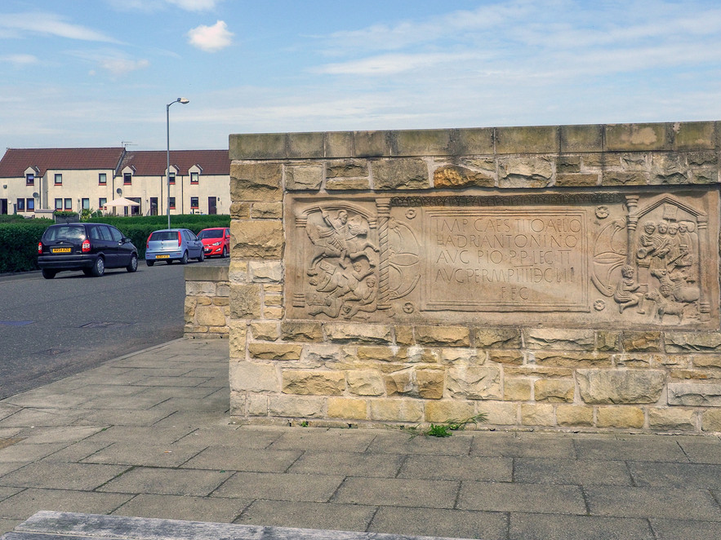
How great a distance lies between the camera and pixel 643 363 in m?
6.15

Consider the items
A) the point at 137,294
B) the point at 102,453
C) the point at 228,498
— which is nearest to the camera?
the point at 228,498

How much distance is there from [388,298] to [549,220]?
1447 millimetres

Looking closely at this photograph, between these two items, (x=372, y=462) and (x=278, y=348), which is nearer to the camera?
(x=372, y=462)

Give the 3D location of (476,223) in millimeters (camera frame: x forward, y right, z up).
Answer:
(6445, 947, 384)

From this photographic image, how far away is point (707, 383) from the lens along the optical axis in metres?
6.08

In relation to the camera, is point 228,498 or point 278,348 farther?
point 278,348

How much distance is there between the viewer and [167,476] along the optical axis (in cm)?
510

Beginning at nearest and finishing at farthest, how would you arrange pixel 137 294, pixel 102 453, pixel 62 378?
pixel 102 453 < pixel 62 378 < pixel 137 294

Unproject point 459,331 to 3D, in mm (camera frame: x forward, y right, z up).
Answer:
(6348, 796, -497)

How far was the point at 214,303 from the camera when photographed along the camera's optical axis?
466 inches

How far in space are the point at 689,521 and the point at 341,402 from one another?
2985 millimetres

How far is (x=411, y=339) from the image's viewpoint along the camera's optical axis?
21.1 ft

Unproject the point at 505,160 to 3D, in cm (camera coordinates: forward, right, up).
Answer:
(629, 116, 87)

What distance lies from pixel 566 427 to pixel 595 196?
1837 millimetres

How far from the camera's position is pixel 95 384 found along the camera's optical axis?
8267 millimetres

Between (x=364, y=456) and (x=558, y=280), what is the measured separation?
7.00 ft

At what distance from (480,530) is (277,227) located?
334 centimetres

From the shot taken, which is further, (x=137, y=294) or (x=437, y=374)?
(x=137, y=294)

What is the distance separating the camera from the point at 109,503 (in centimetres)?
456

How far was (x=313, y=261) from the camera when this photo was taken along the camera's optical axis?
6667mm

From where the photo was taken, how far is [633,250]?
6.27 meters

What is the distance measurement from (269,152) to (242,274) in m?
1.06
